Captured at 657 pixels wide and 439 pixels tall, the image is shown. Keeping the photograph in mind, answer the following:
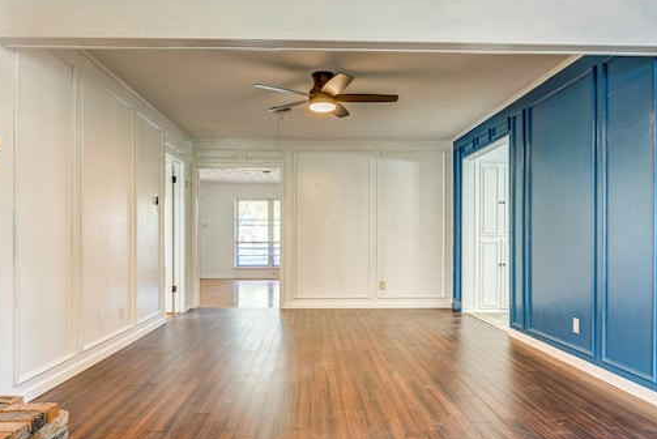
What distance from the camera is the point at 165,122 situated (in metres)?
5.42

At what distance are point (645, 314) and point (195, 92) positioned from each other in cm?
407

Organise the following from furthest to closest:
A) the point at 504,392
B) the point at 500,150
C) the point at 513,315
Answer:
the point at 500,150 > the point at 513,315 > the point at 504,392

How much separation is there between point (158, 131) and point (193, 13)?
3.06 m

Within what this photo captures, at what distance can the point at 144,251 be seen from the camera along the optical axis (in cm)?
480

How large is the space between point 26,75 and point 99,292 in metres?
1.81

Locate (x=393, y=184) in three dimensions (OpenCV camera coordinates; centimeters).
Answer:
(98, -52, 676)

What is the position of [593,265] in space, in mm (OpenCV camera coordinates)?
(1984, 346, 3394)

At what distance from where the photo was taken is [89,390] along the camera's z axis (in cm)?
306

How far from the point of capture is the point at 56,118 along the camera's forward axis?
3.14 m

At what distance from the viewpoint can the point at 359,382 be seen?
326 centimetres

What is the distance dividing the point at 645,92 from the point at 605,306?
58.6 inches

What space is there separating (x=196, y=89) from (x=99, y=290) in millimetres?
2021

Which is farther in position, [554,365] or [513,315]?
[513,315]

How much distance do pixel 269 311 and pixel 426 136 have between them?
3368 millimetres

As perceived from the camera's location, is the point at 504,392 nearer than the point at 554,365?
Yes

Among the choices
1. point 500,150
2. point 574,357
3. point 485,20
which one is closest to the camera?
point 485,20

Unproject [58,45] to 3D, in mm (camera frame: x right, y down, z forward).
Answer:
(-1551, -1001, 2551)

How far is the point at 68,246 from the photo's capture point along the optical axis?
10.7 ft

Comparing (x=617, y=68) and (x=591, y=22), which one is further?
(x=617, y=68)

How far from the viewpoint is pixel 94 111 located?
12.1 ft

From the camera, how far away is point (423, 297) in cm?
677

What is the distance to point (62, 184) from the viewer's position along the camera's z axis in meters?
3.19
